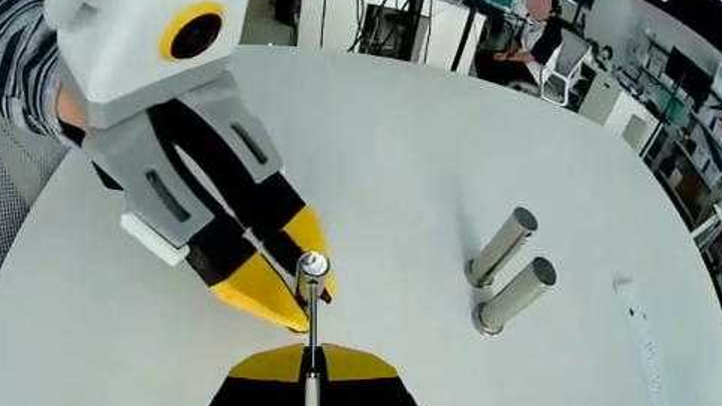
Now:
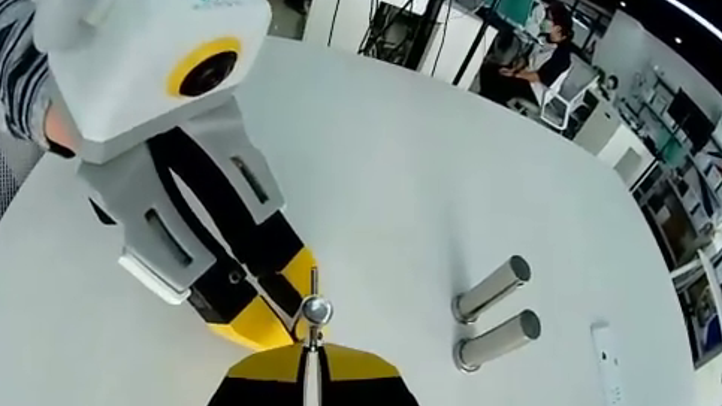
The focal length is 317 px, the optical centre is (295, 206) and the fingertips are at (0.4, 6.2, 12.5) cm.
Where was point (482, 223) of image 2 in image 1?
[486, 189]
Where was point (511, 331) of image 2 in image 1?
[526, 282]
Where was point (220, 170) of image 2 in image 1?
[219, 136]
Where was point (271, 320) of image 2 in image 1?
[272, 278]
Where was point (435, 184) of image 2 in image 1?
[435, 158]
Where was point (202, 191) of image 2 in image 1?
[202, 157]
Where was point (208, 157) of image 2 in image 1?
[207, 124]
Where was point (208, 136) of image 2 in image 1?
[206, 107]
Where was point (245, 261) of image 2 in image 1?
[245, 220]
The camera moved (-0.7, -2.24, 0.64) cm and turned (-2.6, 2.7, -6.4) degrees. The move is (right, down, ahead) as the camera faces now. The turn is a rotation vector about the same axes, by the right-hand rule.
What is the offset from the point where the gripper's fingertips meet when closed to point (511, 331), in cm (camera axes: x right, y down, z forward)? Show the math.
In image 1: (526, 282)
Lens distortion: too large to triangulate
Estimated depth ≈ 13.9 cm
Right of the camera ≈ 12.2 cm
Down from the camera ≈ 7.1 cm
Offset = (right, down, depth) - fingertips = (12.2, 7.1, 13.9) - (0.4, 6.2, 12.5) = (11.8, 0.9, 1.4) cm
If I closed now, would that point be between the fingertips? no
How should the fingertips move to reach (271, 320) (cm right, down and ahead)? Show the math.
In image 1: (272, 278)
Lens distortion: small
With the camera's turn undone = (272, 278) rotated by (2.6, -2.7, 6.4) degrees = (250, 260)
Parallax in y = 260 - 320 = -60 px
Pixels from centre = 260 - 206 = 54 px
Depth = (focal length · move down - pixels from centre · move ahead) / parallax = (317 · (-2.24) - 54 · 0.64) / (-60) = (-710.08 - 34.56) / (-60) = -744.64 / (-60) = 12.4 cm
Right of the camera ≈ -1.0 cm
Down from the camera ≈ 4.7 cm
Offset = (right, down, depth) - fingertips = (-1.0, 4.7, 12.4) - (0.4, 6.2, 12.5) = (-1.4, -1.5, -0.1) cm
If I closed now, would that point be between the fingertips? maybe
